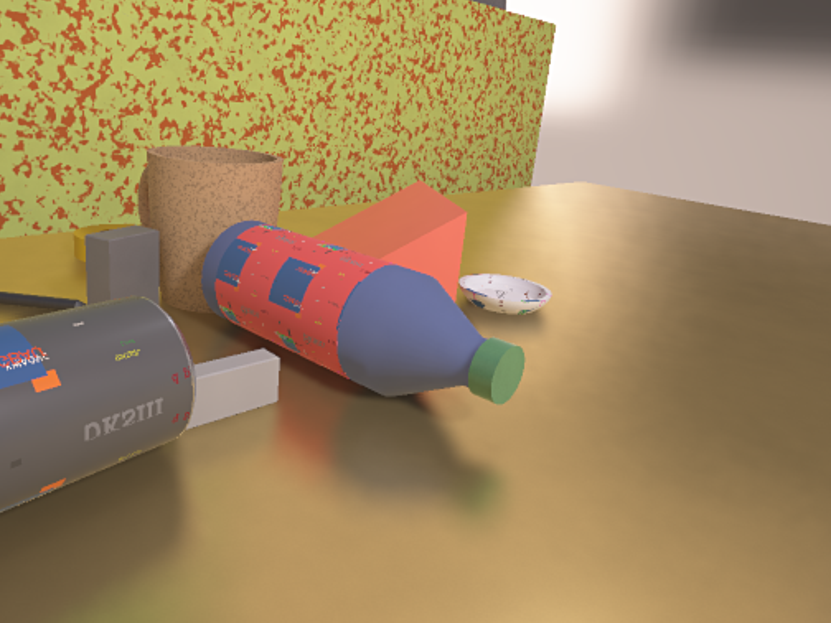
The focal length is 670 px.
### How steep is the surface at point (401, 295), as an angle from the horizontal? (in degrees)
40

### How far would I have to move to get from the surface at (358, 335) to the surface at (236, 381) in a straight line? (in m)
0.06

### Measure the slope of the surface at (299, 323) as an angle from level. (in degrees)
87

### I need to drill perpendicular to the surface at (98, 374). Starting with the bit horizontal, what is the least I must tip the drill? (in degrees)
34

